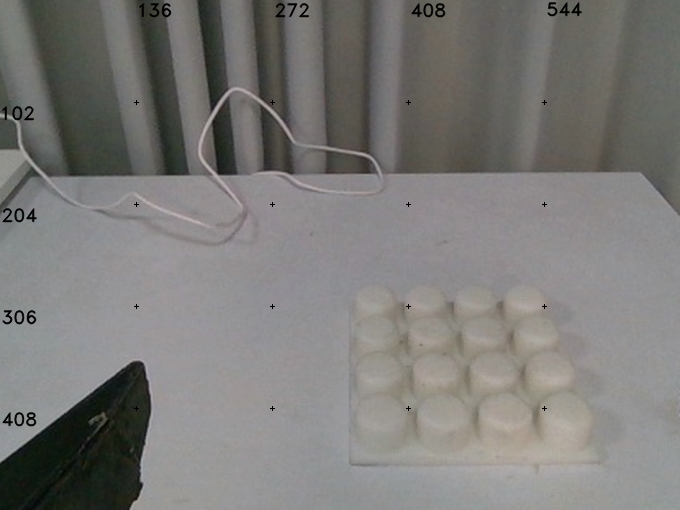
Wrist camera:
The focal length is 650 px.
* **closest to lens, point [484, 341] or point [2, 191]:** Point [484, 341].
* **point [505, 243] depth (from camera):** 51.1 cm.
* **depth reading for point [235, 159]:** 62.7 cm.
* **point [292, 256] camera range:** 49.7 cm.
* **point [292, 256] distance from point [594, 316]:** 21.9 cm.
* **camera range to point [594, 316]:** 43.5 cm.
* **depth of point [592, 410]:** 34.7 cm.
